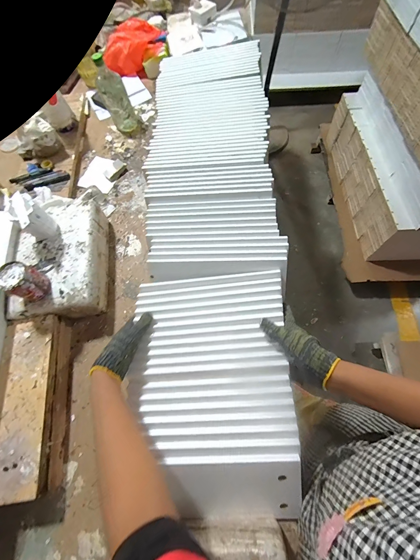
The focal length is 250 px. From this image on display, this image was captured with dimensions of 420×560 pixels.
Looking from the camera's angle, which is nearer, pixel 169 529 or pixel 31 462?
pixel 169 529

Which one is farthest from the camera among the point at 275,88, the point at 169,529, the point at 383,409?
the point at 275,88

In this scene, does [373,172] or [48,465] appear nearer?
[48,465]

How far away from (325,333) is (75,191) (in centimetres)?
129.3

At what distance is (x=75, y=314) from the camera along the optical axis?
1.918ft

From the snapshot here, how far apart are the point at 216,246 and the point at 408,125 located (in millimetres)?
1038

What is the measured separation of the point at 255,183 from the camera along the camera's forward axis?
0.580 m

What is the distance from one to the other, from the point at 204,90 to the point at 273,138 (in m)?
1.337

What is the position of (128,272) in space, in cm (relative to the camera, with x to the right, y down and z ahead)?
(-21.7, -2.0, 67.7)

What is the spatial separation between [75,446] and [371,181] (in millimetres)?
1512

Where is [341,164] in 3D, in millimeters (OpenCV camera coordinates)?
(776, -682, 1494)

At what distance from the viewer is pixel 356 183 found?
1.400 meters

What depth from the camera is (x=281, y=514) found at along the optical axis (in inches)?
17.08

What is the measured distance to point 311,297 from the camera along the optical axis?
4.600 feet

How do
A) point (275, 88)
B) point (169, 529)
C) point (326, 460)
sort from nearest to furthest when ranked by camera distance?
point (169, 529)
point (326, 460)
point (275, 88)

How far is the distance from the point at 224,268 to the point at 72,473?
1.690ft

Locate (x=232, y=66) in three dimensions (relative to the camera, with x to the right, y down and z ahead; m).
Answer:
(0.068, -0.645, 0.767)

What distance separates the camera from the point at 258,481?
0.429 metres

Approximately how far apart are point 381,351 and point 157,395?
1161mm

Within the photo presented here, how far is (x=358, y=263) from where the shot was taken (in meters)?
1.307

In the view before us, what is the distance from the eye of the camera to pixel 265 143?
0.611m

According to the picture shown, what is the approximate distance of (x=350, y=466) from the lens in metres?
0.322

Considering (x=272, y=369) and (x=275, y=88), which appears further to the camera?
(x=275, y=88)
